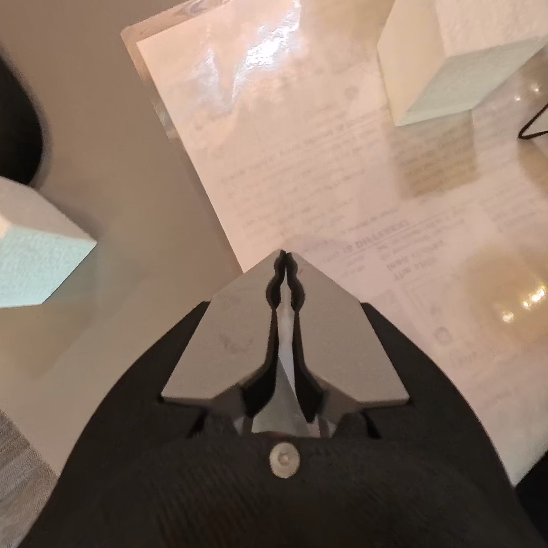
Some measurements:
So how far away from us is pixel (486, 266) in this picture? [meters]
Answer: 0.147
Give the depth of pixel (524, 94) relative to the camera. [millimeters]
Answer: 148
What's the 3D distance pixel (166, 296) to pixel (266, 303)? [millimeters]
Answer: 87
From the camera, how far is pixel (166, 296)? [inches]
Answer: 6.1
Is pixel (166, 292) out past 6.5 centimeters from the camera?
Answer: yep
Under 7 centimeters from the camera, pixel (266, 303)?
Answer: nope
